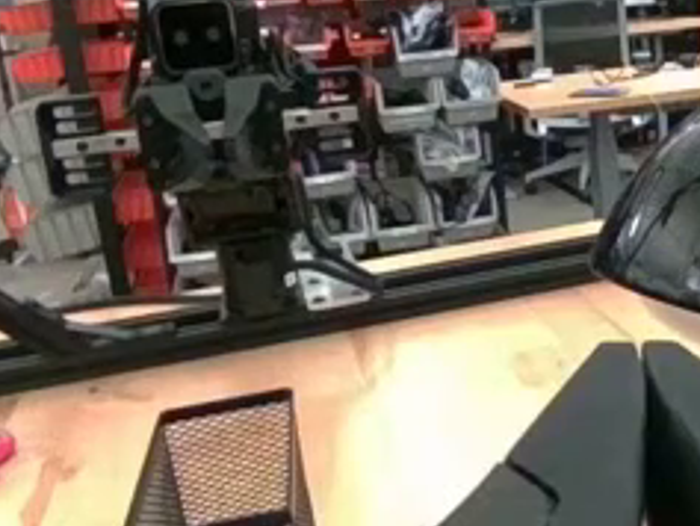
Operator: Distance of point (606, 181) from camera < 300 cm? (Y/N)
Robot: Y.
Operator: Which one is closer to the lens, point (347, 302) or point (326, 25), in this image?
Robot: Point (347, 302).
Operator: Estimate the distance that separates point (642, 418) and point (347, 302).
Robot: 67.4 cm.
